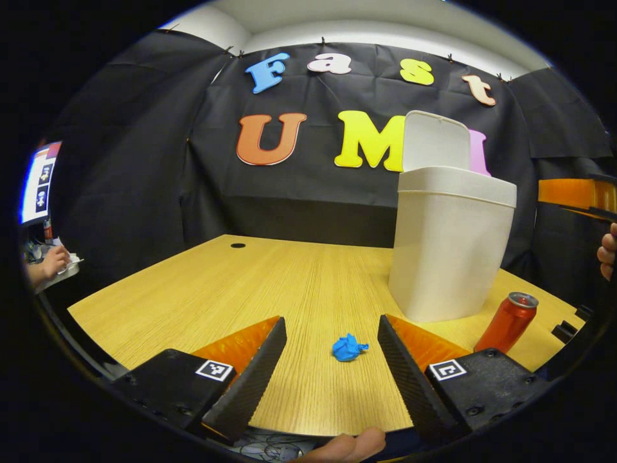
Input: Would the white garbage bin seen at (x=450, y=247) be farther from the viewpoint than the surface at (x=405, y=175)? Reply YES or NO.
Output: NO
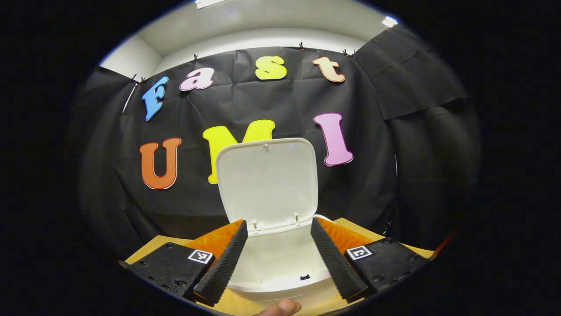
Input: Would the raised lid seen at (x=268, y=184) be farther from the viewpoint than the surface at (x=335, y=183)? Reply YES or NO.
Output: NO
